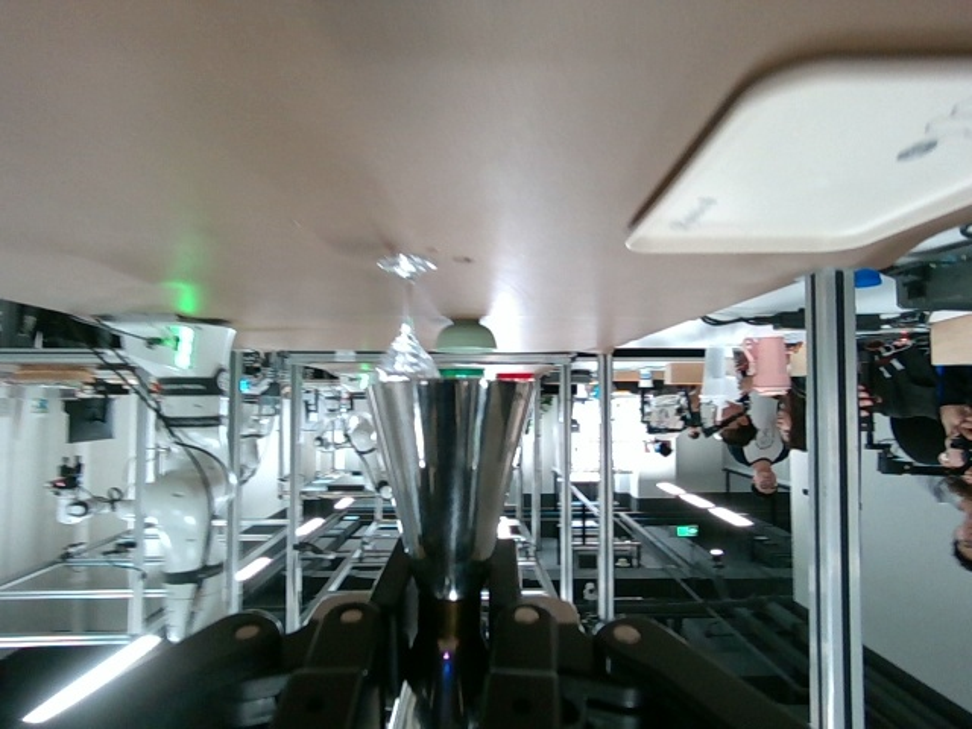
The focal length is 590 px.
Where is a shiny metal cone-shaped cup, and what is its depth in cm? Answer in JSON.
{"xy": [447, 432], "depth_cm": 12.6}
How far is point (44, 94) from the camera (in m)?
0.295
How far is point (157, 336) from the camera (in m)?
1.114
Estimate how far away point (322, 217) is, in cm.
50.2
